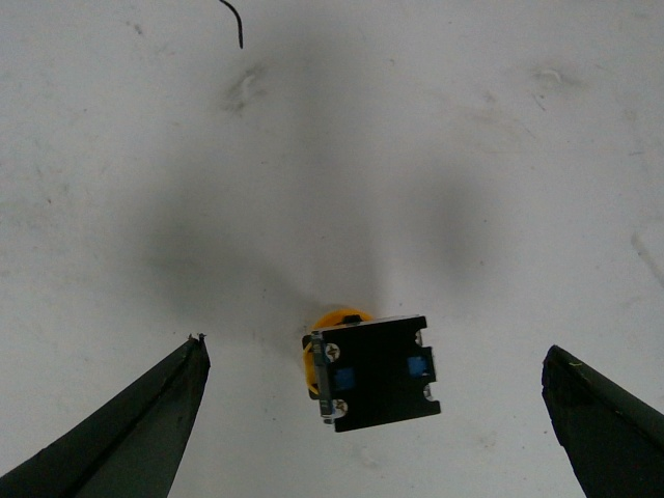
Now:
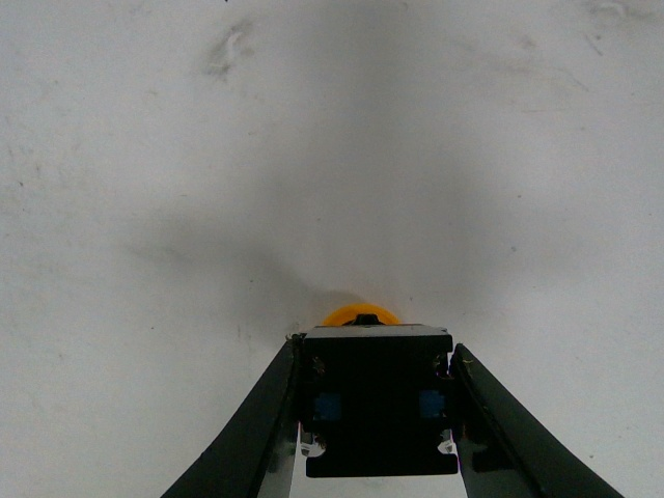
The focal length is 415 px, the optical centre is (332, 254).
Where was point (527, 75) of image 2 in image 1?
[489, 123]
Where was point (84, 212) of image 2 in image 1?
[110, 227]
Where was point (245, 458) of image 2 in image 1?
on the gripper
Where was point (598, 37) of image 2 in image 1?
[541, 96]
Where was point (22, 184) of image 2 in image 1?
[50, 201]
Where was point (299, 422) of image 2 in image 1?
on the gripper
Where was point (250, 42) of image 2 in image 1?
[262, 84]
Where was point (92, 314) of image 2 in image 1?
[117, 321]
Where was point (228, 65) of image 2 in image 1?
[243, 103]
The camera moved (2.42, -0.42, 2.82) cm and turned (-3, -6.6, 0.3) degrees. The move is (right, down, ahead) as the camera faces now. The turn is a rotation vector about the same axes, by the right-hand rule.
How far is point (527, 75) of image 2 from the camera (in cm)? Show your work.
Match in image 1: (489, 123)
Lens distortion: small
With the camera's turn undone = (489, 123) rotated by (3, 6.6, -0.3) degrees = (549, 90)
Disparity in x = 549 - 527 = 22 px
Pixels from centre = 549 - 332 = 217 px
Depth = (focal length * move right - pixels from centre * move ahead) / disparity = (415 * 2.42 - 217 * 2.82) / 22 = (1004.3 - 611.94) / 22 = 392.36 / 22 = 17.8 cm
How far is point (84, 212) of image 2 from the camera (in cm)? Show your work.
Match in image 1: (110, 227)
Lens distortion: small
With the camera's turn undone = (110, 227) rotated by (3, 6.6, -0.3) degrees = (167, 208)
Disparity in x = 167 - 84 = 83 px
Pixels from centre = 167 - 332 = -165 px
Depth = (focal length * move right - pixels from centre * move ahead) / disparity = (415 * 2.42 - (-165) * 2.82) / 83 = (1004.3 - (-465.3)) / 83 = 1469.6 / 83 = 17.7 cm
